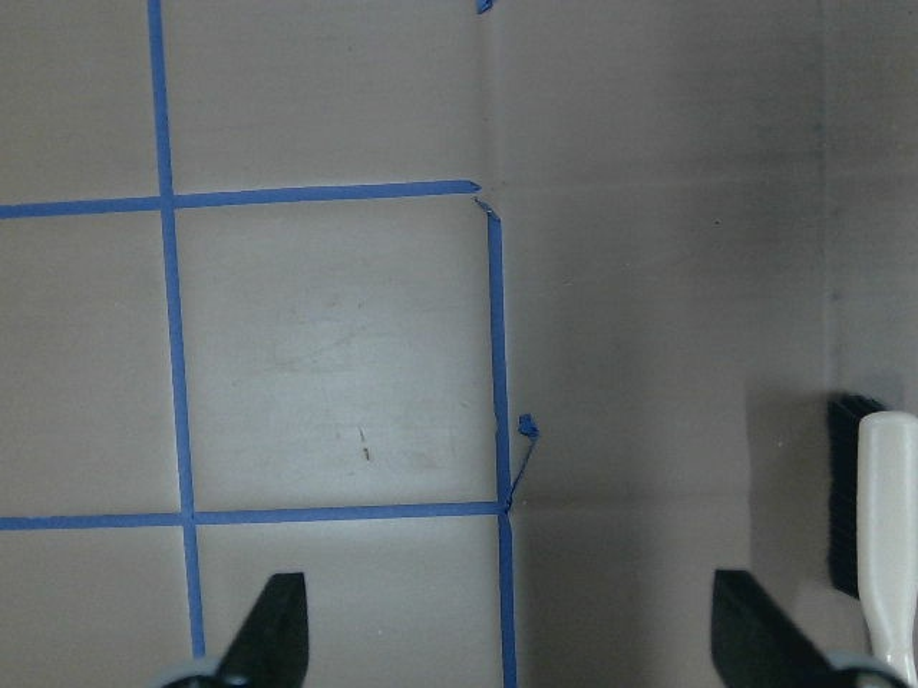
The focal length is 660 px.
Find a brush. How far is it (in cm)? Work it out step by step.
Location: (871, 437)
Edge pixels: (872, 399), (872, 651)
Span in the image = 651 - 399 = 252 px
Actual span ≈ 17.0 cm
Depth = focal length × actual span / span in the image = 660 × 17.0 / 252 = 44.5 cm
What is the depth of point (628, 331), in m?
0.487
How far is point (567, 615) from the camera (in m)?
0.502
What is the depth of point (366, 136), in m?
0.483
